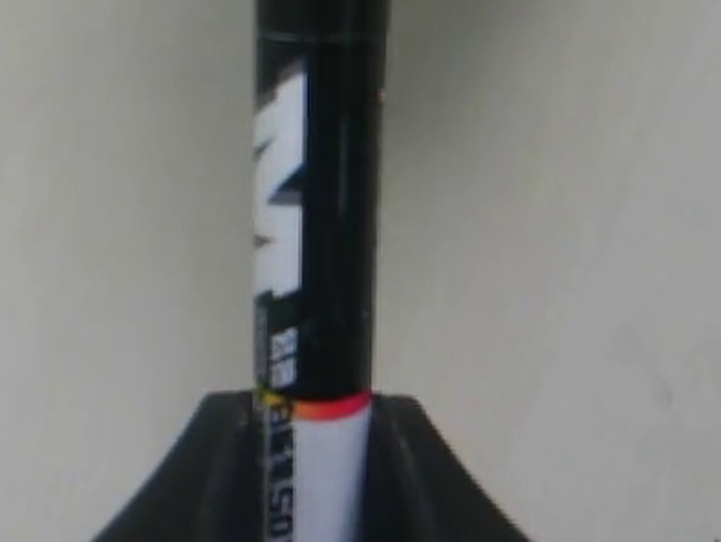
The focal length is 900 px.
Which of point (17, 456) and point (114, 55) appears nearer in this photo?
point (114, 55)

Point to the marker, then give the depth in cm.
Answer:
(317, 191), 8.7 cm

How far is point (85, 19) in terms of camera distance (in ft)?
0.459

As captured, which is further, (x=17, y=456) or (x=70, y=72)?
(x=17, y=456)

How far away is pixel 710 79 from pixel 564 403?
5.7cm

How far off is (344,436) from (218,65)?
0.226ft

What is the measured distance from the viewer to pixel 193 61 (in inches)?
5.53

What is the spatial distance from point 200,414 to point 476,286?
0.058 m

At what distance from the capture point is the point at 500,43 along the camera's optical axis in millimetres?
134

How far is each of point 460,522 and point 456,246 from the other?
6.7 centimetres

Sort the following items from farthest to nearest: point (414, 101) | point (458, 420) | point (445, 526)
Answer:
point (458, 420) → point (414, 101) → point (445, 526)

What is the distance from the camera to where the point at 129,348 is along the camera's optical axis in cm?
16.2

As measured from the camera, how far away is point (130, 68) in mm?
142

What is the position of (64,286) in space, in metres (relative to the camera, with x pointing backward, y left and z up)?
(-0.159, 0.053, -0.003)

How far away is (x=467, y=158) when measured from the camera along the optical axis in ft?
0.463

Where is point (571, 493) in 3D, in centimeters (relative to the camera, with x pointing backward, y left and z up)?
(-16.3, -3.7, -3.9)

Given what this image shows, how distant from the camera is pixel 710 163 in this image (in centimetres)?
13.7

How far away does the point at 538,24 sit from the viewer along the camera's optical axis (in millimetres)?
132
